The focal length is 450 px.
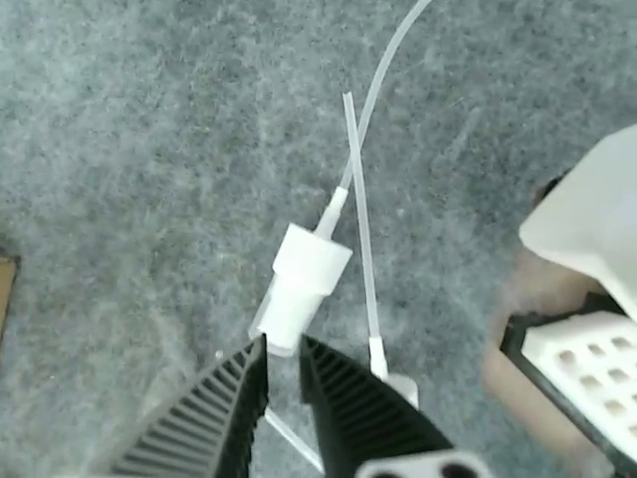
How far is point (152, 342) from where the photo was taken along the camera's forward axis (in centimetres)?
17.1

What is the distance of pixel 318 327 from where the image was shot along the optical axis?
0.165 meters

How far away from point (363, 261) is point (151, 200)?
77 millimetres

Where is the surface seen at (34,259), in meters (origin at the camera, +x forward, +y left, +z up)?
(0.166, 0.104, -0.006)

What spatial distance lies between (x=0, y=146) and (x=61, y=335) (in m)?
0.072

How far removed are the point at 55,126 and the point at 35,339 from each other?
0.082 metres

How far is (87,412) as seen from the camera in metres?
0.181

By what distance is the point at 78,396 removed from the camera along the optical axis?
180 millimetres

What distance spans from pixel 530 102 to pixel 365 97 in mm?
51

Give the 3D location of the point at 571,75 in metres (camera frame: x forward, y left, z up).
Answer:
(0.138, -0.078, 0.051)

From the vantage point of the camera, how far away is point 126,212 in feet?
0.522

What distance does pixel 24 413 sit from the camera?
0.600ft

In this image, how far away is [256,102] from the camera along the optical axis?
0.480 ft

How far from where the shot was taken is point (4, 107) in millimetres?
153

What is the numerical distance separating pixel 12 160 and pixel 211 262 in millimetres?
78

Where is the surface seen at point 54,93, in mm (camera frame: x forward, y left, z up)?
(151, 88, 50)

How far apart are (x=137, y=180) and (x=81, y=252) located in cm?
3.5

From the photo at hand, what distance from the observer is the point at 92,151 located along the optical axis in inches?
6.09
